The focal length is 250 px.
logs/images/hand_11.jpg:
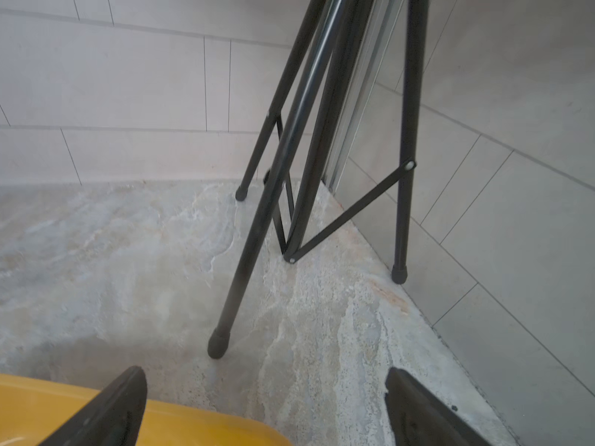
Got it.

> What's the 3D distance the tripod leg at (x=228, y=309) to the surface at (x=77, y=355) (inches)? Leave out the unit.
5.6
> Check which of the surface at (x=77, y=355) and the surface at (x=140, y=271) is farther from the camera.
surface at (x=140, y=271)
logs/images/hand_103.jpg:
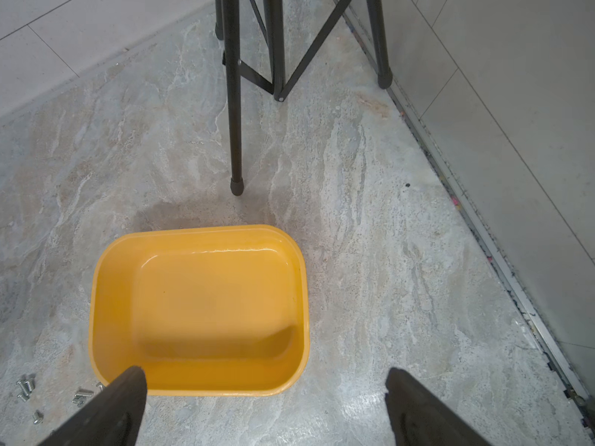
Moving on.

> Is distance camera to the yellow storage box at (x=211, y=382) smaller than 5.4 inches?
no
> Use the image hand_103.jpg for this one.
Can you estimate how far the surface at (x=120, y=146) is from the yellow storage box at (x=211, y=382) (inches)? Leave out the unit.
13.7
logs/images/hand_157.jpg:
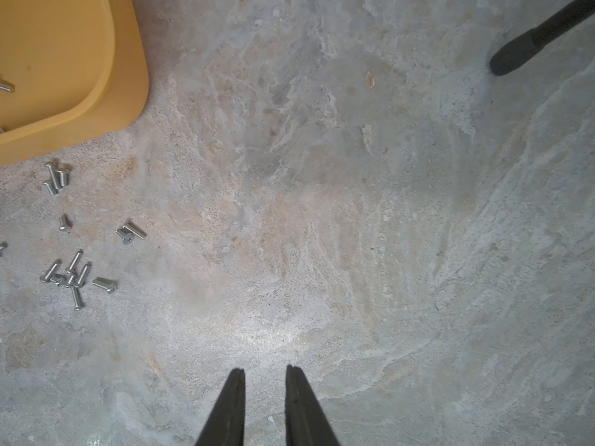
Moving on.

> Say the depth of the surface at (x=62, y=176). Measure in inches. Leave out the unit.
8.5
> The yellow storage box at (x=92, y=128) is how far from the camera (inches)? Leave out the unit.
7.0
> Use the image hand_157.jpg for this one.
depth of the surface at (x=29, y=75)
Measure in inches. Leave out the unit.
8.2
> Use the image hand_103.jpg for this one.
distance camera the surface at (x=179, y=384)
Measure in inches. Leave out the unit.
10.2
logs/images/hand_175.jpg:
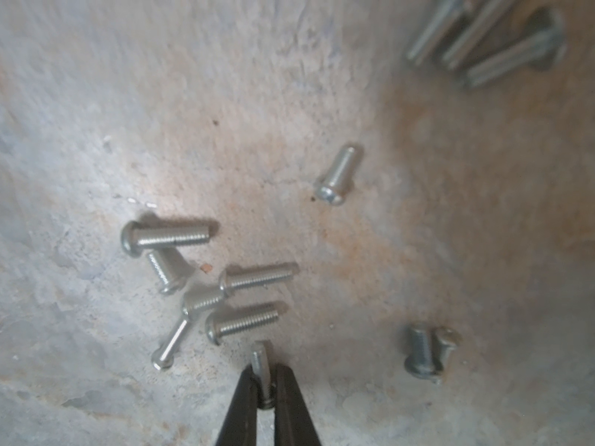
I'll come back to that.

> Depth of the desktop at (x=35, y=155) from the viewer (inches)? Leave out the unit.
2.5
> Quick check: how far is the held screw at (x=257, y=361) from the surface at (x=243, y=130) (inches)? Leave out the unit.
2.8
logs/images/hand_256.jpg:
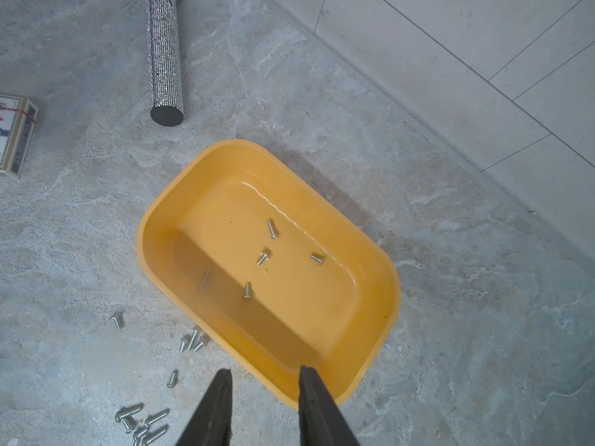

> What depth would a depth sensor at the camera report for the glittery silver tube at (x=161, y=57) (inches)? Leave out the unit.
11.7
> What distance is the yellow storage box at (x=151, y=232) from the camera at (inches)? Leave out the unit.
9.2
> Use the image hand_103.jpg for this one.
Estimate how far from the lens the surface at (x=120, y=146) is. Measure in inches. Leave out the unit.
14.4
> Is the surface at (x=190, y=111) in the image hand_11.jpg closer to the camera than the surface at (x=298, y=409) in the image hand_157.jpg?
no
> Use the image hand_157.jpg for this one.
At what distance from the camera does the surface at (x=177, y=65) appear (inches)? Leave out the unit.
8.5
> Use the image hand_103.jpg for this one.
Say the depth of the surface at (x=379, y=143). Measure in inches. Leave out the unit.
14.6
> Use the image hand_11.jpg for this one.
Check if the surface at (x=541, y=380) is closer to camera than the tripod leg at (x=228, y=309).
no
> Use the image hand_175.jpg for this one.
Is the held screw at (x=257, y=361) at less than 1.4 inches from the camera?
no
